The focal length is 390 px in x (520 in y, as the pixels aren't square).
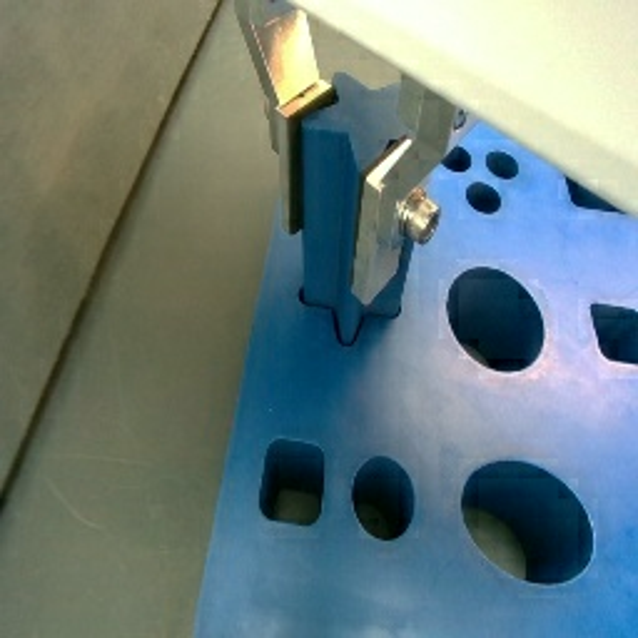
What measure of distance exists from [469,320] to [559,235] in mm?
54

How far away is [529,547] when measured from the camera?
179 mm

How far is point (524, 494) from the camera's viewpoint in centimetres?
16.4

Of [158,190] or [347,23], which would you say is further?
[158,190]

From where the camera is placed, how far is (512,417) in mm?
157

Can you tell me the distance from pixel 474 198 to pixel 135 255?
21.3 cm

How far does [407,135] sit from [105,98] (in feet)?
0.80

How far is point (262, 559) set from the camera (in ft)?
0.44

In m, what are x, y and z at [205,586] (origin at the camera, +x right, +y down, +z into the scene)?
(-0.036, 0.068, 0.132)

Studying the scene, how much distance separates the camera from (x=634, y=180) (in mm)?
61

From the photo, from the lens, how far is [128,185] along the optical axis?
0.28 metres

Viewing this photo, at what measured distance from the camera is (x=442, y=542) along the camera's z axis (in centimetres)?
13.7

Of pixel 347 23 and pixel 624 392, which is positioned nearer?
pixel 347 23

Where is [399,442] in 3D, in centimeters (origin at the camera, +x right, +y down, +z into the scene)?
(3.5, 3.5, 15.3)

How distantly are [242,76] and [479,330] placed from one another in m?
0.26

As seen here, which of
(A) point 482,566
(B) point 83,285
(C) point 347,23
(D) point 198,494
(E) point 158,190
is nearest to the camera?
(C) point 347,23

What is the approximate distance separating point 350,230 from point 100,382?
0.536 ft

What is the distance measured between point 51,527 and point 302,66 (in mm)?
194

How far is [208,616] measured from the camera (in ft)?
0.42

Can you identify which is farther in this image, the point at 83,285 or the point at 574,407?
the point at 83,285

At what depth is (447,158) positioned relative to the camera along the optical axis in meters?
0.24

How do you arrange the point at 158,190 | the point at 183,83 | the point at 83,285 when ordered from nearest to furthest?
the point at 83,285 → the point at 158,190 → the point at 183,83

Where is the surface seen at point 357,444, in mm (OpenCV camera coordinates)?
(18, 36, 152)
